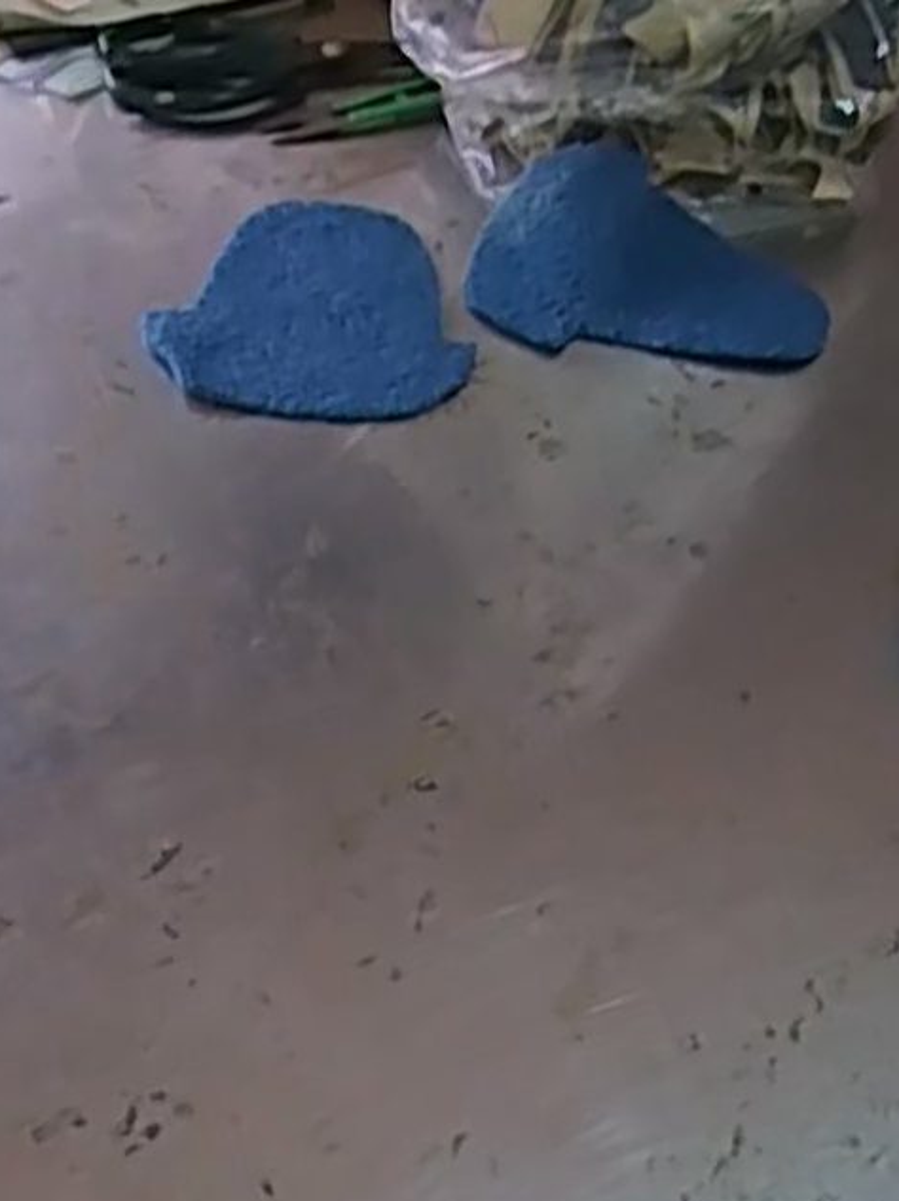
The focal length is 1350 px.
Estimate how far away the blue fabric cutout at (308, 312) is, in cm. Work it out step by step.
Edges: (143, 318), (475, 350)
Physical size: about 13.7 cm
Size in pixels = sqrt((475 - 143)^2 + (350 - 318)^2) = 334 px
Distance = focal length * physical size / size in pixels = 1350 * 13.7 / 334 = 55.4 cm
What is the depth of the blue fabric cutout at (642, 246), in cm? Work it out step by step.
Edges: (533, 162), (801, 368)
Physical size: about 14.5 cm
Size in pixels = sqrt((801 - 533)^2 + (368 - 162)^2) = 338 px
Distance = focal length * physical size / size in pixels = 1350 * 14.5 / 338 = 57.9 cm
